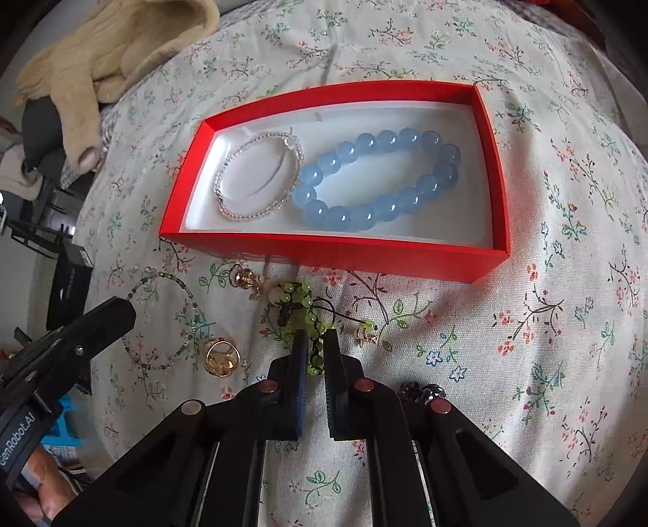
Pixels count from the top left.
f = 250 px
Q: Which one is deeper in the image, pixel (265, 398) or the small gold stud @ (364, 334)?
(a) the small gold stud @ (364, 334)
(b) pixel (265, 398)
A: a
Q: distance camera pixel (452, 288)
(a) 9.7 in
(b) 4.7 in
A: b
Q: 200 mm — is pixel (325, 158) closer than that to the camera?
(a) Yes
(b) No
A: a
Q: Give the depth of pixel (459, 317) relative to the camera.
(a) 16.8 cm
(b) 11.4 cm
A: b
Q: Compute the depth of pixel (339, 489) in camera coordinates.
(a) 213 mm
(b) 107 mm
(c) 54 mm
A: b
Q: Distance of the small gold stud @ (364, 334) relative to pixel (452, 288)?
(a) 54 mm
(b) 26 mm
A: a
